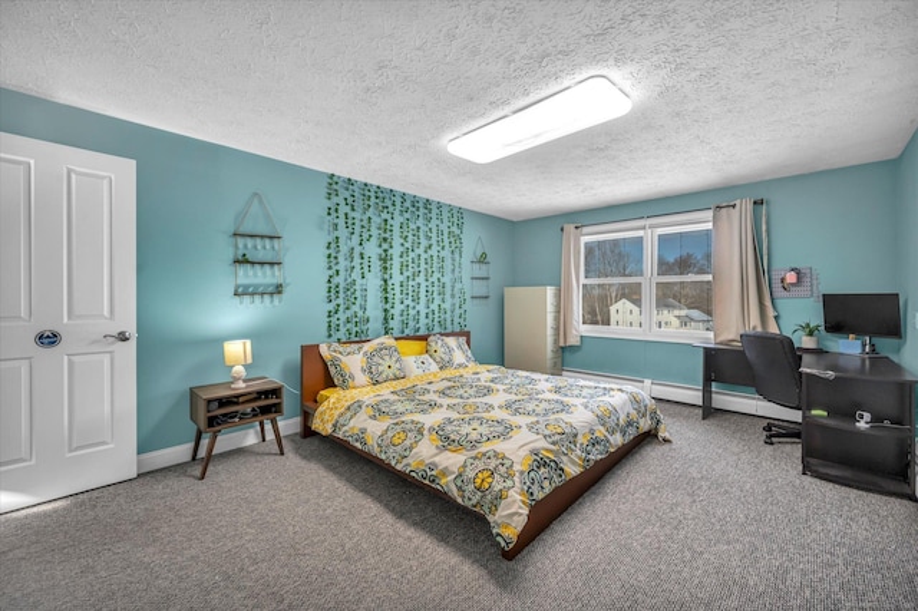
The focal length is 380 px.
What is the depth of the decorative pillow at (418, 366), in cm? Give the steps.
Edges: (404, 370), (437, 364)
Physical span ≈ 33.5 cm
Span in pixels = √((437 − 404)² + (370 − 364)²) = 34 px
Distance = focal length × physical span / span in pixels = 380 × 33.5 / 34 = 374.4 cm
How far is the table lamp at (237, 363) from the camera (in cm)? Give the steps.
Edges: (236, 339), (239, 387)
Physical span ≈ 37.0 cm
Span in pixels = √((239 − 236)² + (387 − 339)²) = 48 px
Distance = focal length × physical span / span in pixels = 380 × 37.0 / 48 = 292.9 cm
